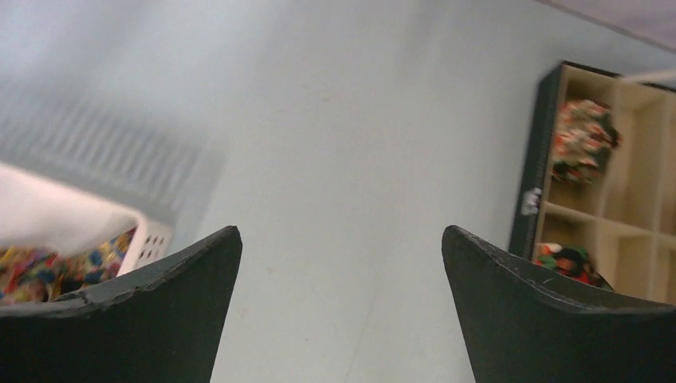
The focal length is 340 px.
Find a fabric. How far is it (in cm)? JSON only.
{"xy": [587, 139], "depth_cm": 34.2}
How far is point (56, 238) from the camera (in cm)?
38.6
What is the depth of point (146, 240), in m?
0.339
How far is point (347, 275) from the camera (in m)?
0.382
